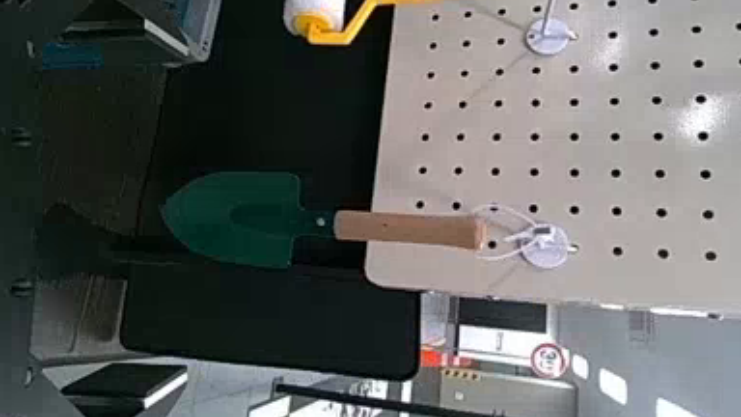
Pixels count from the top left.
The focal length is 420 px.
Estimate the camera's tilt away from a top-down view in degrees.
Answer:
18°.
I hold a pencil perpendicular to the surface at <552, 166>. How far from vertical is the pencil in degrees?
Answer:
5°.
